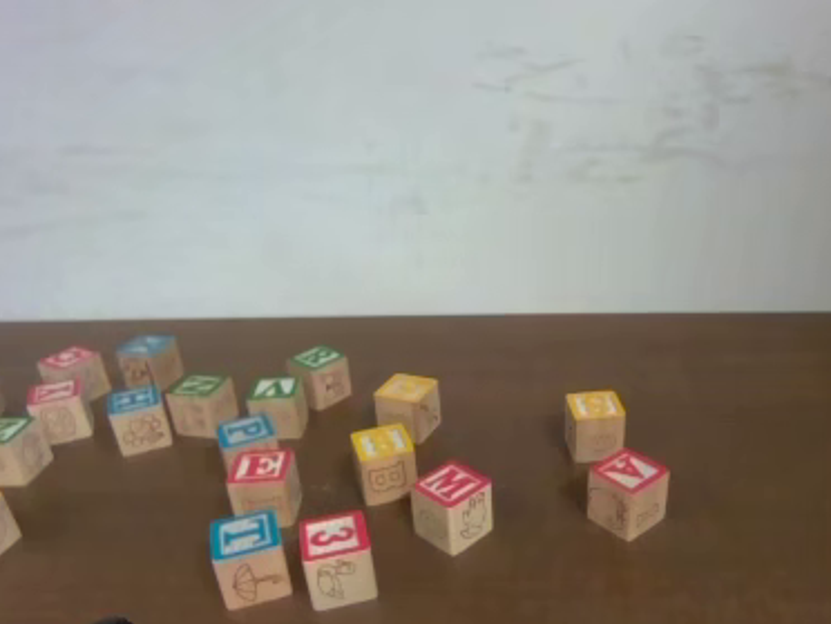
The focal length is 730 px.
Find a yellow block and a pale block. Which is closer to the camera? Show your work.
Yellow block: at (383, 443), depth ~ 39.9 cm
Pale block: at (626, 502), depth ~ 36.0 cm
Depths: 36.0 < 39.9
Closer: pale block
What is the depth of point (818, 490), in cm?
40.3
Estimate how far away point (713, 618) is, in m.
0.322
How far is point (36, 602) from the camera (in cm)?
34.3
